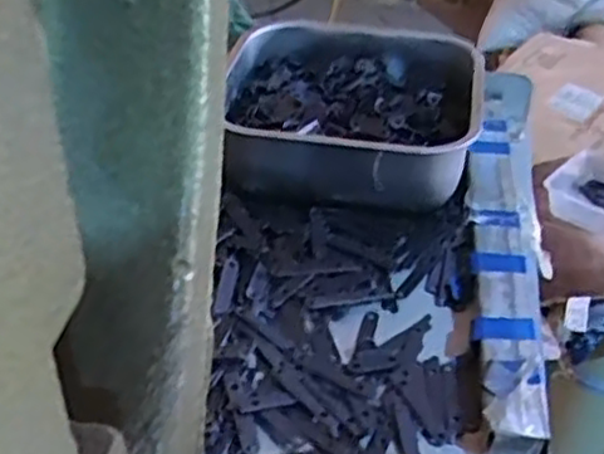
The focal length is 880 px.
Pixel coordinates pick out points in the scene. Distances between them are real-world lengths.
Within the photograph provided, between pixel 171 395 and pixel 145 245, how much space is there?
26mm

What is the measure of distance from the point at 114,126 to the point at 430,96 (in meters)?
0.523

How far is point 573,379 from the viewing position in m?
1.049

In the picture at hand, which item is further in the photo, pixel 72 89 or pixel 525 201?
pixel 525 201

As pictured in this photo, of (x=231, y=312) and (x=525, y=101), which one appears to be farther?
(x=525, y=101)

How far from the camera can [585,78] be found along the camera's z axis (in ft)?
6.885

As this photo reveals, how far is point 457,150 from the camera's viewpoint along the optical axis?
52.7 centimetres

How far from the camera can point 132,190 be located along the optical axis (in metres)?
0.149

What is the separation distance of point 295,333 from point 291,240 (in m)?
0.081

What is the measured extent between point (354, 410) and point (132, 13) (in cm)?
32.4

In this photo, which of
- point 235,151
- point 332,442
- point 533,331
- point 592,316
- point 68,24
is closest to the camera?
point 68,24

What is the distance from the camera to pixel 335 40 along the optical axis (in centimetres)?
68.1

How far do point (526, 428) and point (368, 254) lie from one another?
0.530 ft

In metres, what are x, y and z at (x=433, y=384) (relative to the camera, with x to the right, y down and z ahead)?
(0.069, 0.083, 0.460)

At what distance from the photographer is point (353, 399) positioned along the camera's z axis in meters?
0.444

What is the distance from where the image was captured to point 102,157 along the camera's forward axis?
150mm

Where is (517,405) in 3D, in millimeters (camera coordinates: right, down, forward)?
(105, 87, 424)

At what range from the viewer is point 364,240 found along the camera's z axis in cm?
54.7

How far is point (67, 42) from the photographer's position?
148 millimetres

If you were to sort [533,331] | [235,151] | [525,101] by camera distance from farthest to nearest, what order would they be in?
[525,101] > [235,151] > [533,331]

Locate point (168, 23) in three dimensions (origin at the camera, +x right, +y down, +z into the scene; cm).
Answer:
(-2.2, -3.3, 14.4)

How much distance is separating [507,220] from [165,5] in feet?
1.384
